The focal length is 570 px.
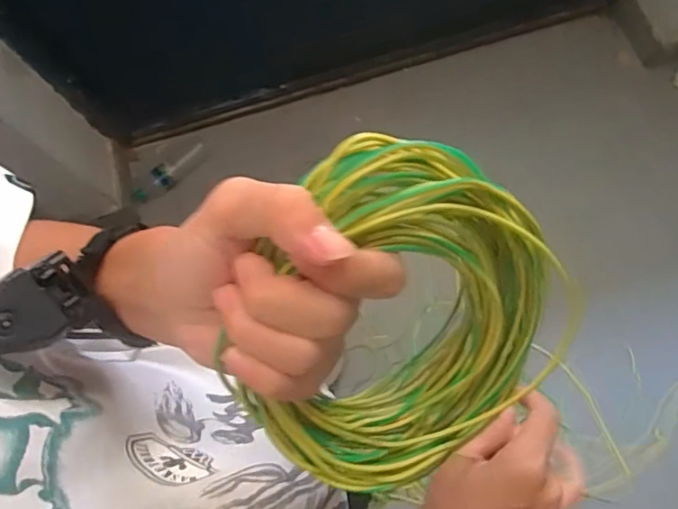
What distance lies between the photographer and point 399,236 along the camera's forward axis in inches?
8.04

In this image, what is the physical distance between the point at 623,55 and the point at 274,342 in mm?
1812

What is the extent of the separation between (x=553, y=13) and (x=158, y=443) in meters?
1.69

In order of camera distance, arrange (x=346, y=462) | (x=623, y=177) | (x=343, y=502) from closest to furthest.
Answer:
1. (x=346, y=462)
2. (x=343, y=502)
3. (x=623, y=177)

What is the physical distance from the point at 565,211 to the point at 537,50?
1.952 ft

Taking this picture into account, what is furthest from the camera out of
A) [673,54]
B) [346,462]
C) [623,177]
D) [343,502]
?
[623,177]

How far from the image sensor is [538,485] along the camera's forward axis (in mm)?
317

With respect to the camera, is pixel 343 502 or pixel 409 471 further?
pixel 343 502

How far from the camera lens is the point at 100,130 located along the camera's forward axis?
1.45 meters

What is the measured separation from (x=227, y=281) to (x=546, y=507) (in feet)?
0.76

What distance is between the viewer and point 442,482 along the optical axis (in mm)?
337

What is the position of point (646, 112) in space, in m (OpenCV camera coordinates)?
(0.949, -0.439, 1.754)

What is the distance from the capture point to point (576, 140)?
6.240 ft

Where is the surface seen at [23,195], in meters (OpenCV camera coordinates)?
(-0.202, -0.037, 0.362)

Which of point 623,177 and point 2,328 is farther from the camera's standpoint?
point 623,177

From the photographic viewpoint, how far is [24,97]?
3.776ft

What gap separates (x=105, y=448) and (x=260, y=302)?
13.8 centimetres

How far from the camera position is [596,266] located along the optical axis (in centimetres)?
201.2

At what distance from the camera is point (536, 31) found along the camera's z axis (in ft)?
5.52

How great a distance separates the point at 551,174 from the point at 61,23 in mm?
1576

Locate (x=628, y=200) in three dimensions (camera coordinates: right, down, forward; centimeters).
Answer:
(97.7, -18.2, 191.3)

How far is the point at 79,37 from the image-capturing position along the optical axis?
1193mm

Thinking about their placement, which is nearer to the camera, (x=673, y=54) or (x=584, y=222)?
(x=673, y=54)
